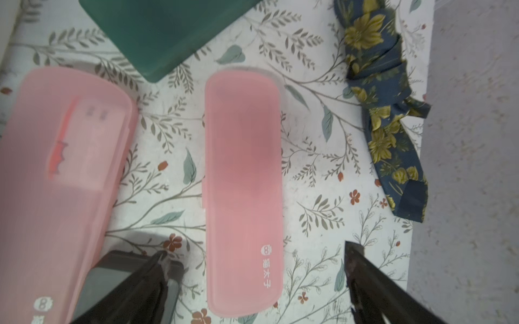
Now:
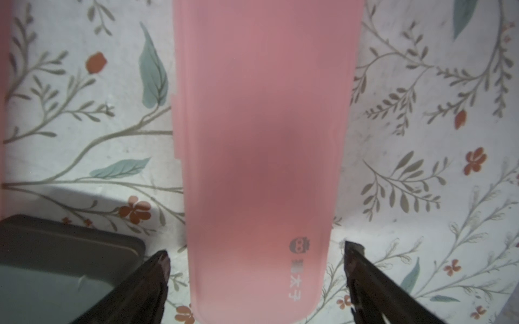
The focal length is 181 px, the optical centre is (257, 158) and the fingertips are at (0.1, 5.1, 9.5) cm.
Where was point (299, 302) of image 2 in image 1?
[270, 288]
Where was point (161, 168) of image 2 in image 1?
[190, 215]
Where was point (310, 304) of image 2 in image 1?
[277, 291]
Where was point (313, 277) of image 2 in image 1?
[276, 271]
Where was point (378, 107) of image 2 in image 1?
[299, 174]
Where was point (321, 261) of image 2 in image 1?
[280, 260]
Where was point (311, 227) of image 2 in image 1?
[271, 238]
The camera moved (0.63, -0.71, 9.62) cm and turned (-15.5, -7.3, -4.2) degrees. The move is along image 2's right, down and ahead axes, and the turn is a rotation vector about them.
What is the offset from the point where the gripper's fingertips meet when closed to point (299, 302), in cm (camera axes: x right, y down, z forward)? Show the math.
In image 1: (270, 288)
Lens distortion: small
Without the rotation = (270, 288) rotated by (15.5, 7.3, 4.2) degrees = (283, 227)
Parallax in y = 227 - 302 = -75 px
Pixels from centre = 227 - 158 = 69 px
Depth = (focal length * move down - pixels from centre * move ahead) / parallax = (181 * (-0.71) - 69 * 9.62) / (-75) = (-128.51 - 663.78) / (-75) = -792.29 / (-75) = 10.6 cm
Right of the camera: about 2.5 cm
Down from the camera: about 7.9 cm
From the fingertips = (right, down, depth) - fingertips = (2.5, 7.9, 10.6) - (0.1, 5.1, 9.5) = (2.4, 2.8, 1.1) cm
If I closed now, would that point be between the fingertips? no
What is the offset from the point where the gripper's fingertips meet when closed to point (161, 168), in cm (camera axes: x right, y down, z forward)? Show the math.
In image 1: (190, 215)
Lens distortion: small
Without the rotation = (190, 215) rotated by (15.5, 7.3, 4.2) degrees = (216, 159)
Parallax in x = 216 - 161 = 55 px
Pixels from centre = 216 - 257 = -41 px
Depth = (focal length * move right - pixels from centre * move ahead) / parallax = (181 * 0.63 - (-41) * 9.62) / 55 = (114.03 - (-394.42)) / 55 = 508.45 / 55 = 9.2 cm
Right of the camera = (x - centre x) * depth / focal length = (161 - 257) * 9.2 / 181 = -4.9 cm
Down from the camera = (y - centre y) * depth / focal length = (168 - 158) * 9.2 / 181 = 0.5 cm
From the fingertips = (right, down, depth) - fingertips = (-4.9, 0.5, 9.2) - (0.1, 5.1, 9.5) = (-5.0, -4.6, -0.3) cm
If I closed now, would that point be between the fingertips? no
